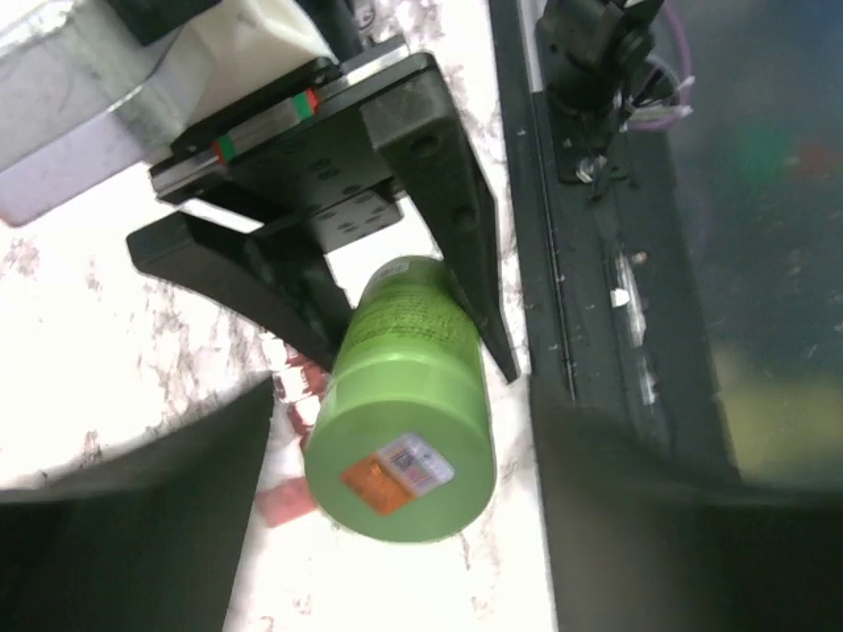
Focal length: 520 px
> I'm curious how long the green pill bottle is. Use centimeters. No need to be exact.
Around 8 centimetres
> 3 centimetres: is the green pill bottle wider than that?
Yes
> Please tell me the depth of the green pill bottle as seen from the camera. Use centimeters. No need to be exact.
Around 13 centimetres
